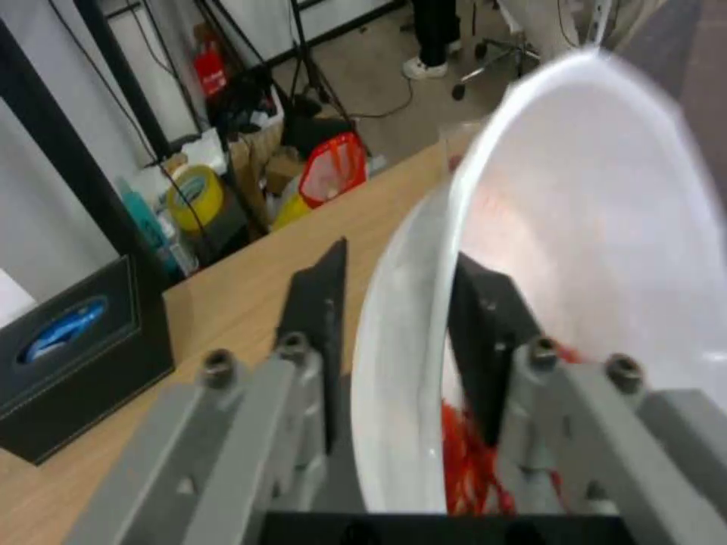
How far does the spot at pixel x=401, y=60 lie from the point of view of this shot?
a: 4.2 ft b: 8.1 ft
b: 8.1 ft
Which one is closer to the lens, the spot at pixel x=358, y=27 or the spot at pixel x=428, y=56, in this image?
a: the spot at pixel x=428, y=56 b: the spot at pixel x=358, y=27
a: the spot at pixel x=428, y=56
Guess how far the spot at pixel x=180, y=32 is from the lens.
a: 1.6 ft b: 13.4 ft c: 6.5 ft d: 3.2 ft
c: 6.5 ft
